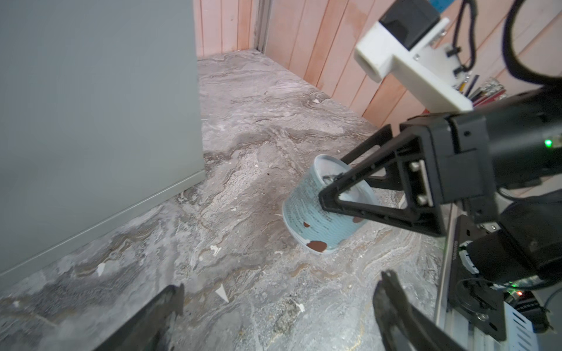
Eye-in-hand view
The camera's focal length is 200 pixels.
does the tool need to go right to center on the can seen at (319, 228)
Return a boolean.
True
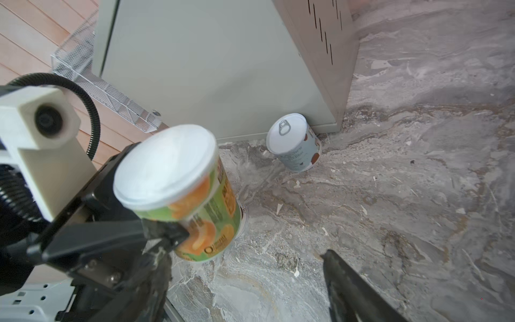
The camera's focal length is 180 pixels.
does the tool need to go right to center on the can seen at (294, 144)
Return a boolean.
True
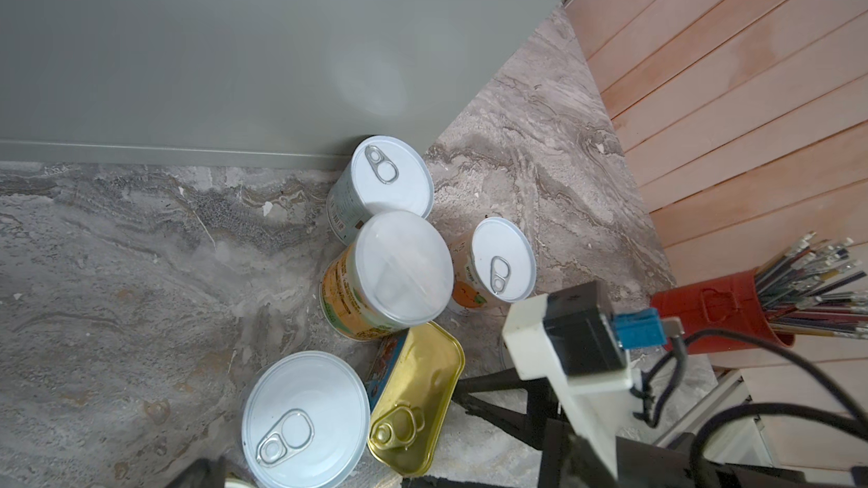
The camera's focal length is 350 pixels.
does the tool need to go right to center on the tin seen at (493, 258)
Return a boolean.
True
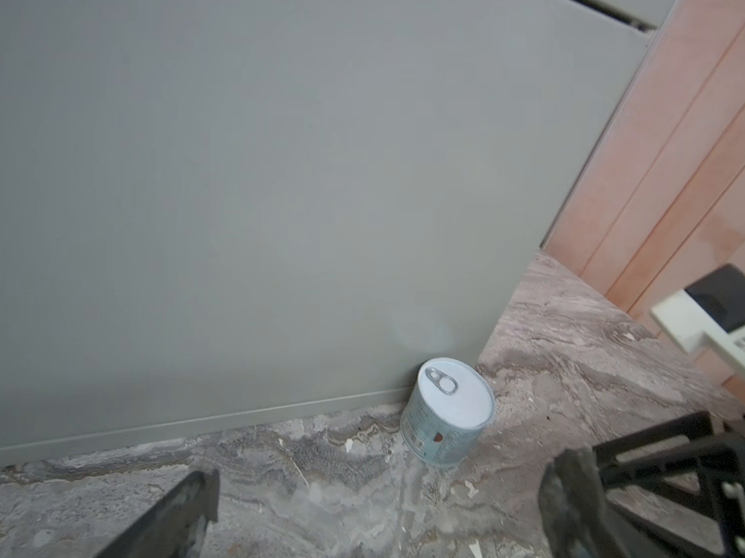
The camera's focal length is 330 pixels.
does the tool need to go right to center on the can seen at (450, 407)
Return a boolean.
True
